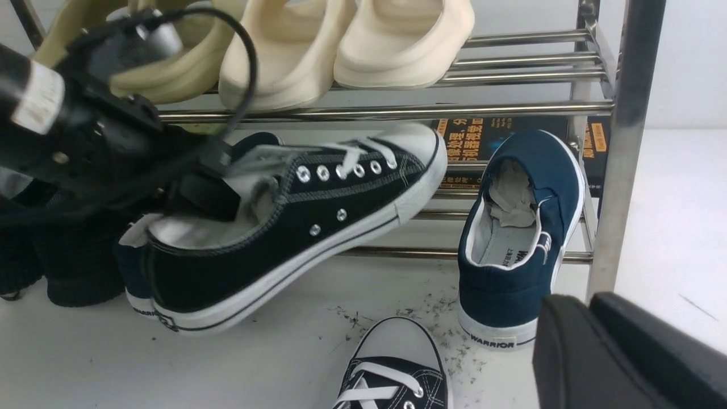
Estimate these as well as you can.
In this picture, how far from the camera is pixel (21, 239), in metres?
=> Pixel (21, 239) sits about 0.505 m away.
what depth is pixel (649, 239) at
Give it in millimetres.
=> Close to 592 mm.
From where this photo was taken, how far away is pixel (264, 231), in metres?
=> About 0.294 m.
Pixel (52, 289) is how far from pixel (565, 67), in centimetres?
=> Around 53.7 cm, point to point.
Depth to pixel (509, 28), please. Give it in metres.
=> 0.763 m from the camera.
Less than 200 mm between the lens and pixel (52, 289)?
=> No
